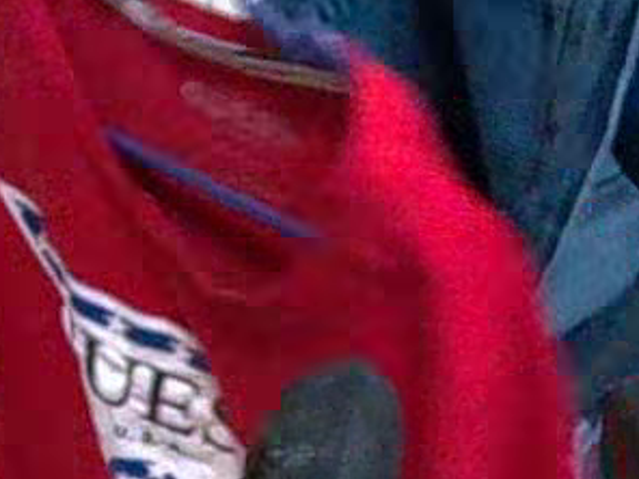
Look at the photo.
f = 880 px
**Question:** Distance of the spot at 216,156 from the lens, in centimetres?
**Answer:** Approx. 27.7 cm

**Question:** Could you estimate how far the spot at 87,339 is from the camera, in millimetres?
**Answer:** Approx. 365 mm

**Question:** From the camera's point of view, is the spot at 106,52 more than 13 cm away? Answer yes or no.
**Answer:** Yes

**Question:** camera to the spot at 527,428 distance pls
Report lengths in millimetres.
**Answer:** Approx. 174 mm

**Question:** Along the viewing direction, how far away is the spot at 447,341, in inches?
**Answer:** Approx. 6.9 in

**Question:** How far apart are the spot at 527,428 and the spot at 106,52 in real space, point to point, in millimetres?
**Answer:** Approx. 190 mm

